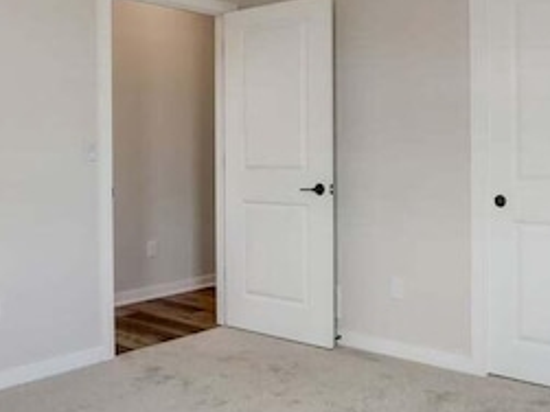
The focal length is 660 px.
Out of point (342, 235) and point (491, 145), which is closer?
point (491, 145)

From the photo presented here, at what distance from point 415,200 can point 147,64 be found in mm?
2622

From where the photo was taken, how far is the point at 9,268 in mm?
3392

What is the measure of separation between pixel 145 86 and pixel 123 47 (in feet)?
1.11

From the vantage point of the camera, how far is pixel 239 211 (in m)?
4.24

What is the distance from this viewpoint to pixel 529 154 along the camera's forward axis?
3.06m

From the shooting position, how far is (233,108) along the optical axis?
420 centimetres

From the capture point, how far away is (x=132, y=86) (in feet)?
16.6

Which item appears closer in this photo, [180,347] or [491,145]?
[491,145]

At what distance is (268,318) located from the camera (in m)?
4.12

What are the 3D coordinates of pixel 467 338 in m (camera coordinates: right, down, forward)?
(1.00, 0.67, 3.36)

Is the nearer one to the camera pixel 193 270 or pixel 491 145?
pixel 491 145

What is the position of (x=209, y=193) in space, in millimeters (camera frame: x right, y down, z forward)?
(-534, -119, 5624)

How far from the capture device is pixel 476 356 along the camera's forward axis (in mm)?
3320

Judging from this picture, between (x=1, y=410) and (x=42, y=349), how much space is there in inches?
19.1

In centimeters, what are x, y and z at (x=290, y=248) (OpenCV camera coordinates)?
(11, 24, 398)

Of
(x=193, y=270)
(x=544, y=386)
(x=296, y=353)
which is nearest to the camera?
(x=544, y=386)

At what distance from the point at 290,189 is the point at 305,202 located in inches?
5.4

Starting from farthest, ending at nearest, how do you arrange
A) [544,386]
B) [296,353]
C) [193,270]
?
1. [193,270]
2. [296,353]
3. [544,386]

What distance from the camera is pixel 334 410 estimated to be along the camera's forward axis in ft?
9.60

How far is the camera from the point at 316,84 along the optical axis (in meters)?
3.74

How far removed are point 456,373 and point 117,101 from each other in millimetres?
3113

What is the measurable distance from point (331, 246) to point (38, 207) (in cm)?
157
